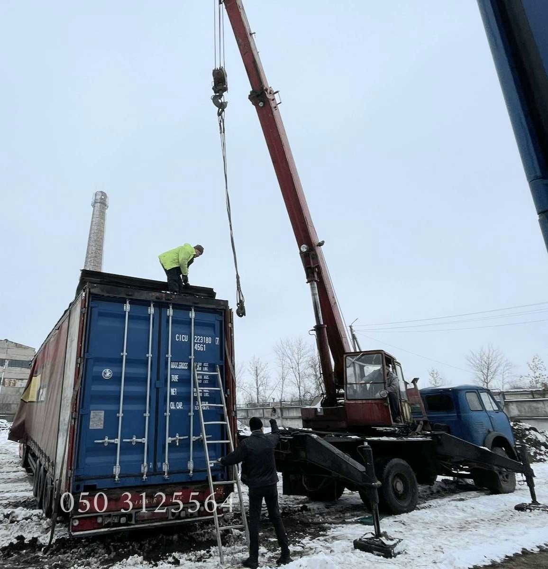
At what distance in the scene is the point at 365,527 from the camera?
6801mm

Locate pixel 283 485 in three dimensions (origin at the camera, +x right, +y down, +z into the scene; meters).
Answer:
(0.20, 4.16, 8.77)

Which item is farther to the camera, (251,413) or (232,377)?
(251,413)

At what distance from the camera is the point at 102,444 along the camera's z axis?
564 centimetres

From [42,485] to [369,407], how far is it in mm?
6255

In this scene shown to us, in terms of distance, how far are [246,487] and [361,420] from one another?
3.77 meters

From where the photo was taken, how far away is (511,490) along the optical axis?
10.1m

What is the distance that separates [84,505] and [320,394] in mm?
6143

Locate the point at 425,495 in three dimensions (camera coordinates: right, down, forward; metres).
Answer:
(3.52, 4.90, 9.85)

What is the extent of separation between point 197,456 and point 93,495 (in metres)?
1.48

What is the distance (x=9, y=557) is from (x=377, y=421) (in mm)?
6390

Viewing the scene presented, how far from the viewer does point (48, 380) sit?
335 inches

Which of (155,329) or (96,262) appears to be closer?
(155,329)

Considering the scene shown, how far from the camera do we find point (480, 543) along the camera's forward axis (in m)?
6.01

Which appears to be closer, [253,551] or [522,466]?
[253,551]

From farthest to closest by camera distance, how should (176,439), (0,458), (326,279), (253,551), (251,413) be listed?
(251,413), (0,458), (326,279), (176,439), (253,551)

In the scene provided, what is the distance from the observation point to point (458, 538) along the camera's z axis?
6.29 meters

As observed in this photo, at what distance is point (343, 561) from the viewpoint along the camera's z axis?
17.2ft

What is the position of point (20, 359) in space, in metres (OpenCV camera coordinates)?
(-36.25, 10.68, 60.66)

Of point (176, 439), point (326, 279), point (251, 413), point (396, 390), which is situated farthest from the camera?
point (251, 413)

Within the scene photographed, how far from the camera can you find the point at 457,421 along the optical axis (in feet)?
35.2

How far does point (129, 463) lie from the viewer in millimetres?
5742

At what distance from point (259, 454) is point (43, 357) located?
22.7 feet
